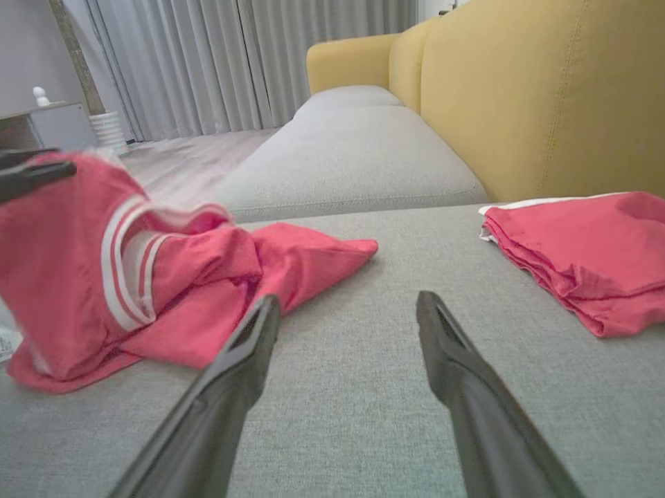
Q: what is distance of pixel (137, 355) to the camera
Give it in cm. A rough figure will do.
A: Depth: 23 centimetres.
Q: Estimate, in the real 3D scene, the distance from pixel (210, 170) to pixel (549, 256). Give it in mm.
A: Roughly 2332 millimetres.
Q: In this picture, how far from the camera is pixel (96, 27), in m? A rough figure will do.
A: It's 3.34 metres away.
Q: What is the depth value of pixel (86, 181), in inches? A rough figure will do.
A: Its depth is about 9 inches.
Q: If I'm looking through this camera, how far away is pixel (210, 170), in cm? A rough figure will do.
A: The depth is 232 centimetres.
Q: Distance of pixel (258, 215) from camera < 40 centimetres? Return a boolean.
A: False
